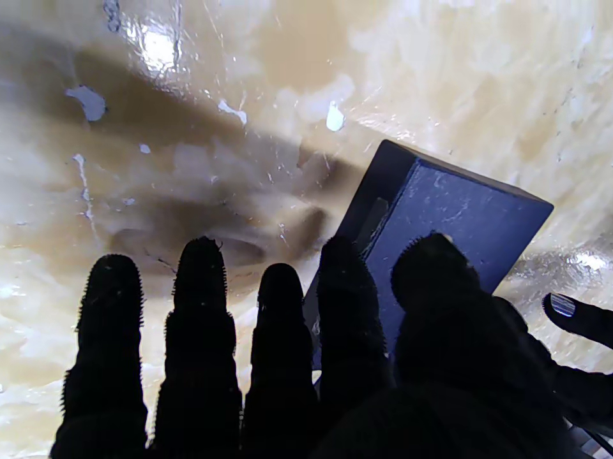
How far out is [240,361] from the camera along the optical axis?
208 millimetres

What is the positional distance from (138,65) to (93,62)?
13 millimetres

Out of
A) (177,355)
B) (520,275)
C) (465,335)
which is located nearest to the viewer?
(465,335)

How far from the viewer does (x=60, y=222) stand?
0.124m

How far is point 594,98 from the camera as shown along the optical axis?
219 mm

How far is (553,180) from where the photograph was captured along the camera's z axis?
0.816ft

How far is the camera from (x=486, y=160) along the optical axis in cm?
20.6

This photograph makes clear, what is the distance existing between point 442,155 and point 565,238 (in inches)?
7.58

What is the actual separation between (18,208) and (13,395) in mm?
100

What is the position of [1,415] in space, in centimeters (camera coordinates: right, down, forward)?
(-14.5, 8.9, 15.7)

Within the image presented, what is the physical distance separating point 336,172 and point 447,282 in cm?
10.1

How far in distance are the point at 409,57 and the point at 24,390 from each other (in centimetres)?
22.9

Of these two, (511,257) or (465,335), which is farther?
(511,257)

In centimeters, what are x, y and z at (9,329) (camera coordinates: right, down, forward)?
(-12.2, 4.1, 13.7)

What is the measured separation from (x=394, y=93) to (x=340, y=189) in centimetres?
4.9

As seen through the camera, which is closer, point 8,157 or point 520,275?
point 8,157

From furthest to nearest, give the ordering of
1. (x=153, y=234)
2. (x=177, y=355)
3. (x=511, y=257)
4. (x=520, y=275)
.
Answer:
1. (x=520, y=275)
2. (x=511, y=257)
3. (x=153, y=234)
4. (x=177, y=355)

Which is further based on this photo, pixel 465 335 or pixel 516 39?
pixel 516 39

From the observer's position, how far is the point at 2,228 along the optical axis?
0.116 m

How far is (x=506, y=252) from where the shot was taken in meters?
0.208

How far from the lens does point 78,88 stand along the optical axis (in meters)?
0.105

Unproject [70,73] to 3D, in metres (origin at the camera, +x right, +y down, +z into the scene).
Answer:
(-0.072, -0.048, 0.102)

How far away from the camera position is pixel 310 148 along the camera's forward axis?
0.499 feet
